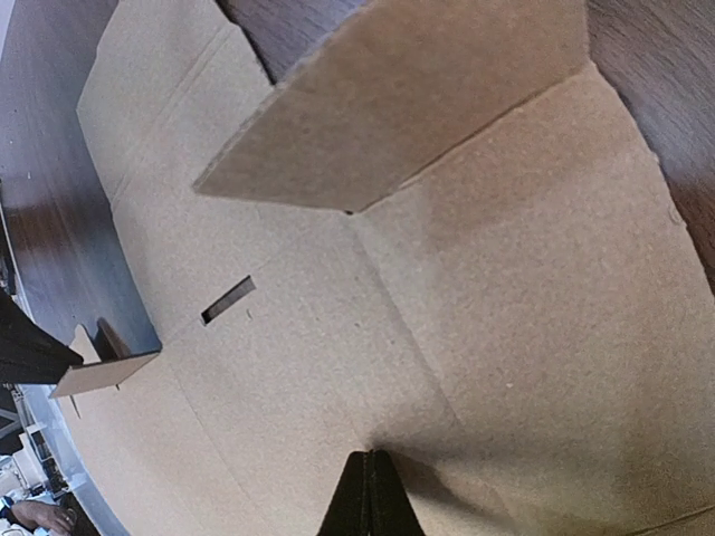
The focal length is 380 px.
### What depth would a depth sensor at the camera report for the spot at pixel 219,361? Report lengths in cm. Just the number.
11.9

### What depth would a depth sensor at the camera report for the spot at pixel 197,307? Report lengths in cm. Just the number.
12.0

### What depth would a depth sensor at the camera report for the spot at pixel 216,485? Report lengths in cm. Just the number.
14.3

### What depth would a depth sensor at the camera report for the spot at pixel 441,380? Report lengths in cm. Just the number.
7.9

